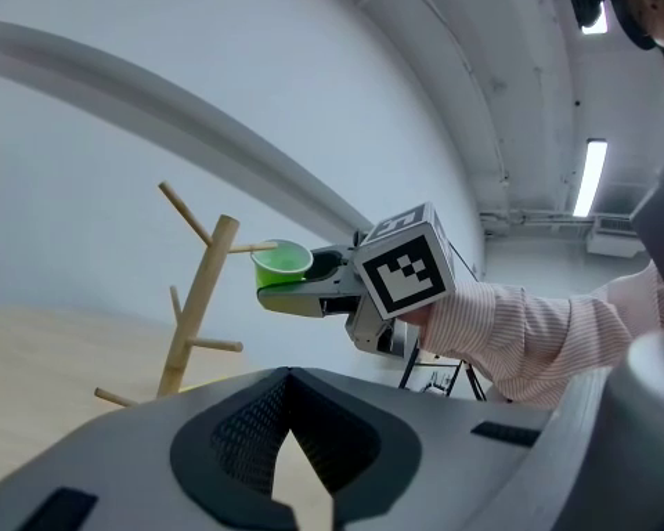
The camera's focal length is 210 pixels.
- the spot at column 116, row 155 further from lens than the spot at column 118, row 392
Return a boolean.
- True
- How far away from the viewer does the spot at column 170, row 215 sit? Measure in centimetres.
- 57.1 centimeters.
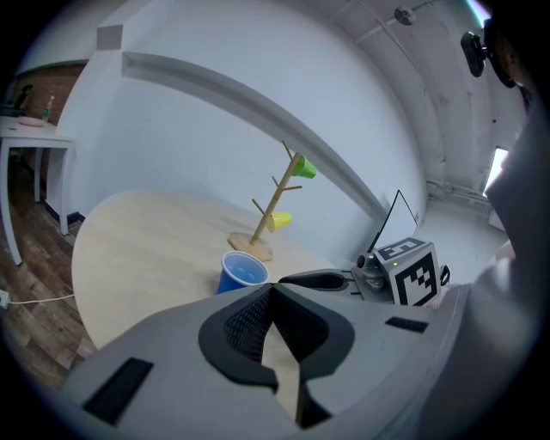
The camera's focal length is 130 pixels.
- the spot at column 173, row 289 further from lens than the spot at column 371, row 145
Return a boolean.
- False
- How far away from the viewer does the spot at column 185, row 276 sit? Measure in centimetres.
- 18.5 centimeters.
